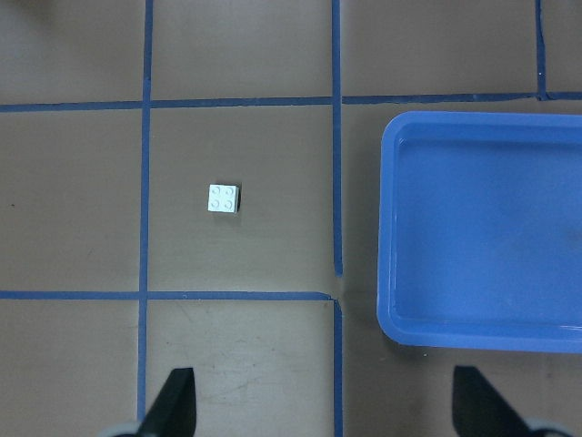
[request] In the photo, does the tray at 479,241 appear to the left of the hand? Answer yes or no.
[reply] no
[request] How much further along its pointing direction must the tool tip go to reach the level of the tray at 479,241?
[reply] 0.342 m more.
